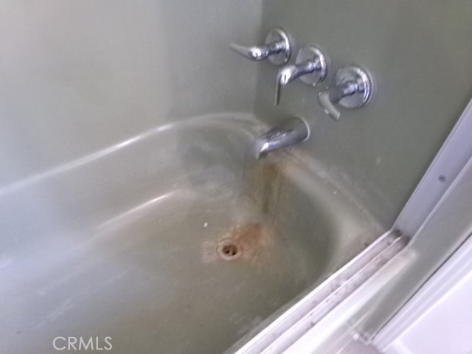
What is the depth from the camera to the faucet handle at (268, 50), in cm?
72.0
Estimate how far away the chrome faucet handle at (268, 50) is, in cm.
72.0
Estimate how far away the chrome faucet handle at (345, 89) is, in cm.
58.9
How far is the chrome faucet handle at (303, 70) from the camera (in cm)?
66.2
